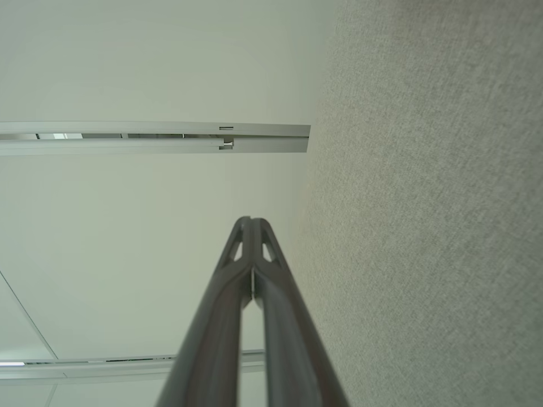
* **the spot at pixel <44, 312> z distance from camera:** 72.3 cm
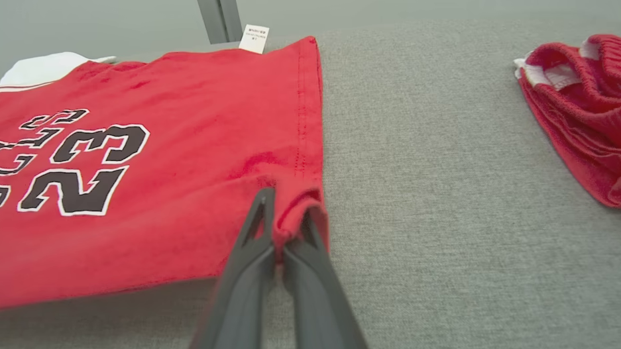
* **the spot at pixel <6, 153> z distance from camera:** 24.3 cm
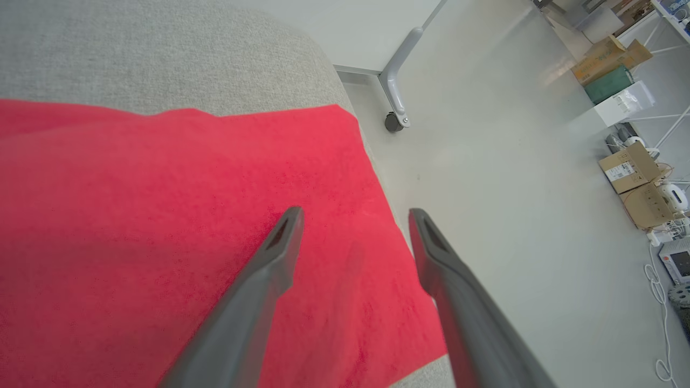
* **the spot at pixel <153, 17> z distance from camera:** 21.0 cm
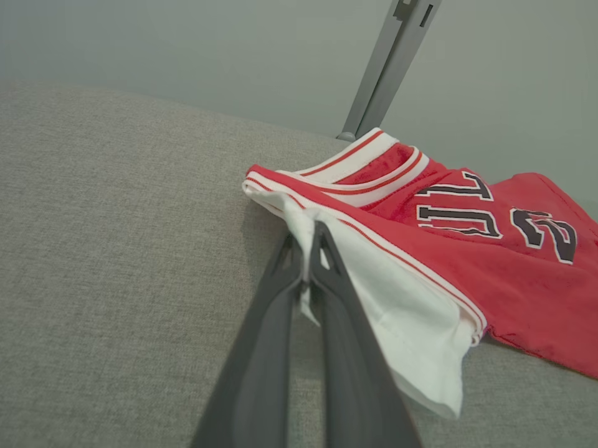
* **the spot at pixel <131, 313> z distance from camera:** 15.1 cm
